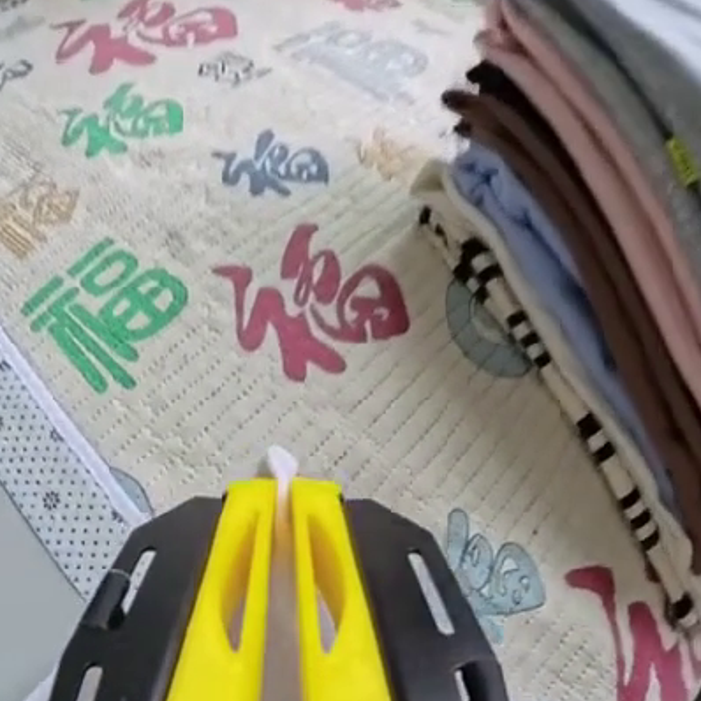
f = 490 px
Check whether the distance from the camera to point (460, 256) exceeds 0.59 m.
nope

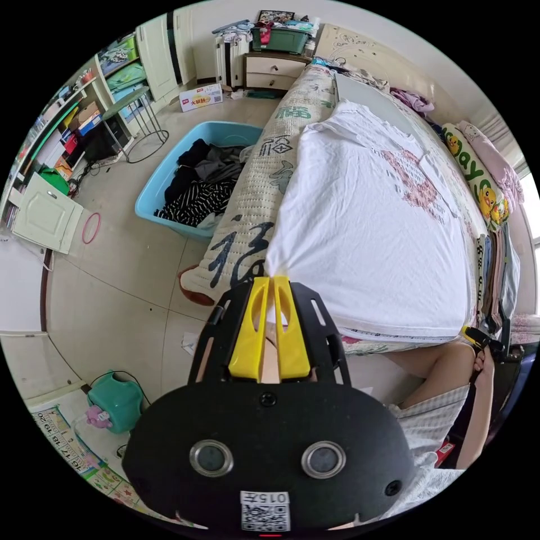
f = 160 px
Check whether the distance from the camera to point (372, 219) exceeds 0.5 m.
nope

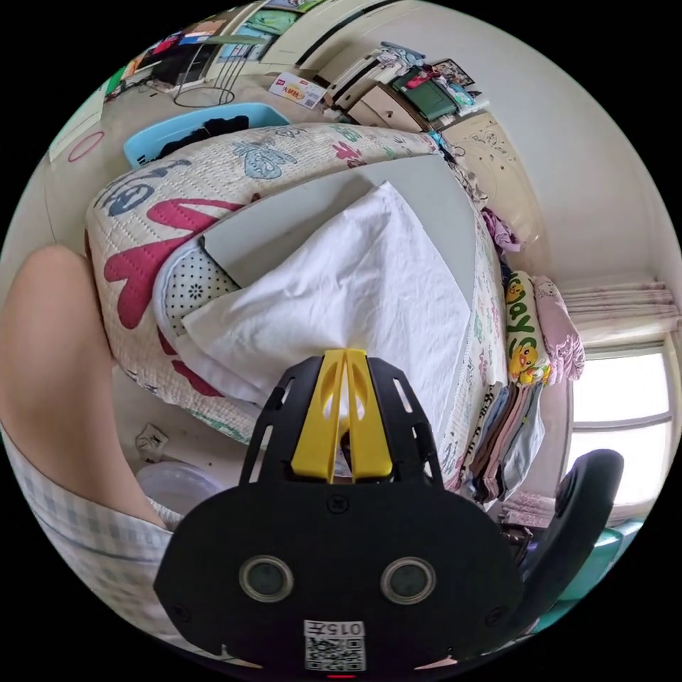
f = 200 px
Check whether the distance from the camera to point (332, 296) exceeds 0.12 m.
yep

